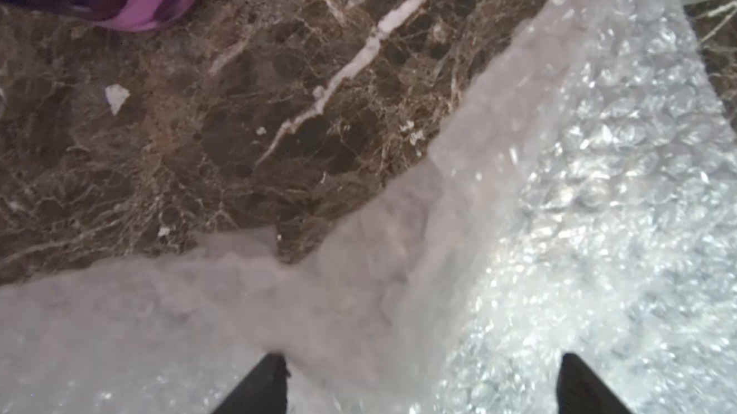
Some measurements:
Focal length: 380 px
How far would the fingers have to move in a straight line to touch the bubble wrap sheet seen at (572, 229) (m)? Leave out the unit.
0.085
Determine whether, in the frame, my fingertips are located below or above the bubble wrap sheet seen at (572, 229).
below
